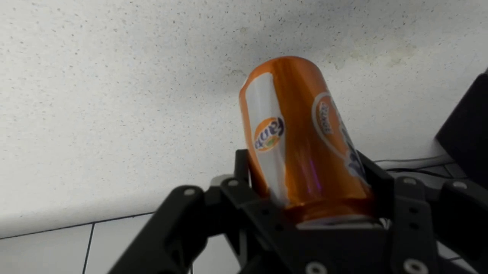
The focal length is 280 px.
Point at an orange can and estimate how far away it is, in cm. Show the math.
Location: (296, 125)
Opposite edges: (250, 166), (346, 128)
Span in pixels = √((346 - 250)² + (166 - 128)²) = 103 px
Actual span ≈ 5.4 cm
Distance = focal length × actual span / span in pixels = 280 × 5.4 / 103 = 14.7 cm
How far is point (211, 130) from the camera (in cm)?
45.5
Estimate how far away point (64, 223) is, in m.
0.585
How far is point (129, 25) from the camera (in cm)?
30.9
